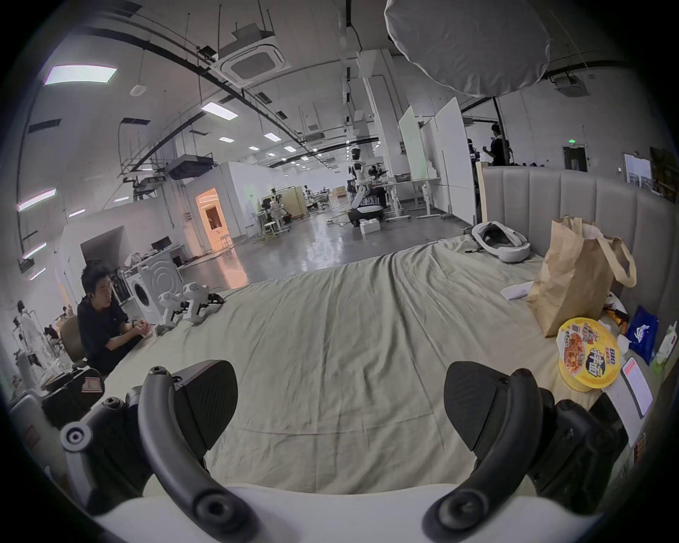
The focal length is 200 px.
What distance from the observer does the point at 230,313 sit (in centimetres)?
77.6

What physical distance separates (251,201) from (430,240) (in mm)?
6320

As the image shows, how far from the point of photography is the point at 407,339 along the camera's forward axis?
440mm

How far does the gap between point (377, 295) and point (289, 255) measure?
301.8 centimetres

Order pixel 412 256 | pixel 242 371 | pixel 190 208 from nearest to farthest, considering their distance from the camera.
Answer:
pixel 242 371, pixel 412 256, pixel 190 208

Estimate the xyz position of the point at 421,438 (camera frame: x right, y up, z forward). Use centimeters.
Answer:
(12.9, -26.3, 23.0)

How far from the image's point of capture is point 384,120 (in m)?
4.472

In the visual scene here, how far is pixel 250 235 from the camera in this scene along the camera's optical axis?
250.47 inches

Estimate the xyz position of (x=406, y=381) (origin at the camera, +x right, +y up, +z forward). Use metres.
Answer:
(0.131, -0.213, 0.342)

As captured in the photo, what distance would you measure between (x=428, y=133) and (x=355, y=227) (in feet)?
7.776

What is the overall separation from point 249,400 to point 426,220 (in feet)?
12.026

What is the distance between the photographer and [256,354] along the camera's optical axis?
510 millimetres

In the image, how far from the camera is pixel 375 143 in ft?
19.486

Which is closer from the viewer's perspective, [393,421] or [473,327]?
[393,421]

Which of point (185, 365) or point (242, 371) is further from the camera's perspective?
point (185, 365)

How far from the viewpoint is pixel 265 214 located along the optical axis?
19.434 feet

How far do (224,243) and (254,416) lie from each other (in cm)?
731.6

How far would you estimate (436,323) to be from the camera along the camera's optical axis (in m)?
0.459

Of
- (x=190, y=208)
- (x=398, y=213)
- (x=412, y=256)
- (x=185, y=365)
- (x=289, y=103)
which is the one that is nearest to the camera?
(x=185, y=365)

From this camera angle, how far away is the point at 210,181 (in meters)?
5.678

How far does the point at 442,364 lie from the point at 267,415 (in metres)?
0.371

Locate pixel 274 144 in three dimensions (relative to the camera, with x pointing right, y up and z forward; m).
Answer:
(-2.392, 4.717, 6.212)

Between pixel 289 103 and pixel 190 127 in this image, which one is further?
pixel 289 103
